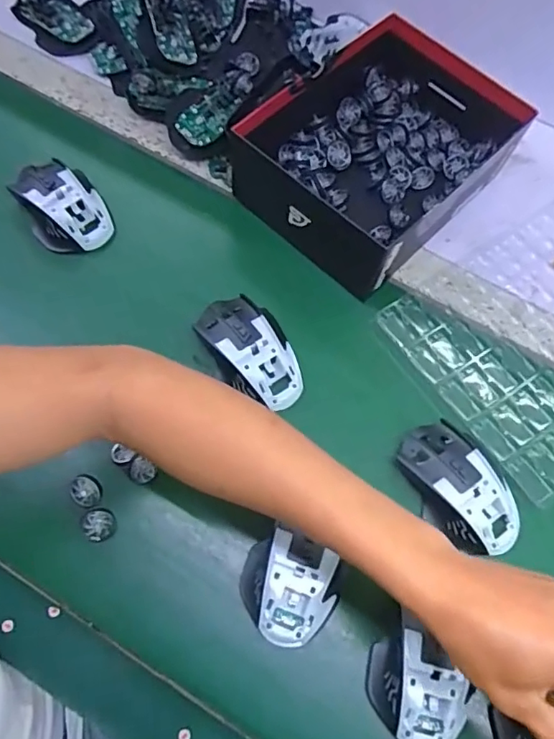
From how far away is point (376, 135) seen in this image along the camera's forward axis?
59.1cm

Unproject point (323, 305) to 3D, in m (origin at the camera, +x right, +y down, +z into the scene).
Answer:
(0.045, -0.063, 0.536)

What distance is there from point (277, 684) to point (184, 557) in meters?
0.116

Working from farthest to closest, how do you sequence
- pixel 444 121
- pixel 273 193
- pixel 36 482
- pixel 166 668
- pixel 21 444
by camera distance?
pixel 444 121 > pixel 273 193 > pixel 36 482 > pixel 166 668 > pixel 21 444

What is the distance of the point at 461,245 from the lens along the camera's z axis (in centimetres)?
57.7

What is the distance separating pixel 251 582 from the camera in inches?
16.66

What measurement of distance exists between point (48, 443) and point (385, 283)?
1.168ft

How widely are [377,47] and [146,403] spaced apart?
0.475 m

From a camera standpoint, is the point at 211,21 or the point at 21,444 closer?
the point at 21,444

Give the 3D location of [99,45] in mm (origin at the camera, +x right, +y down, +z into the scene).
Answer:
(-207, -377, 631)

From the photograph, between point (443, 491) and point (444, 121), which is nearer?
point (443, 491)

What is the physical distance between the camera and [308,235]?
0.524 m

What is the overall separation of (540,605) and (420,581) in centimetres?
6.0

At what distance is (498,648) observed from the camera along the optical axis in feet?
0.941

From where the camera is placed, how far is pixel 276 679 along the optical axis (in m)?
0.412

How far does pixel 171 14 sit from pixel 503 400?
542 mm

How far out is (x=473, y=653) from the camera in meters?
0.292

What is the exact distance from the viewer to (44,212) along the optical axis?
0.512m

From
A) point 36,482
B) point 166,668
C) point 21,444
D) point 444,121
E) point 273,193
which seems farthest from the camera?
point 444,121

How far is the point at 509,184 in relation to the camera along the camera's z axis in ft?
2.022

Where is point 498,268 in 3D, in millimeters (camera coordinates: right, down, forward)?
(229, -104, 570)

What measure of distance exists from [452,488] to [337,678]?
17.0cm

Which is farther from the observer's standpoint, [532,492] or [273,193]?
[273,193]
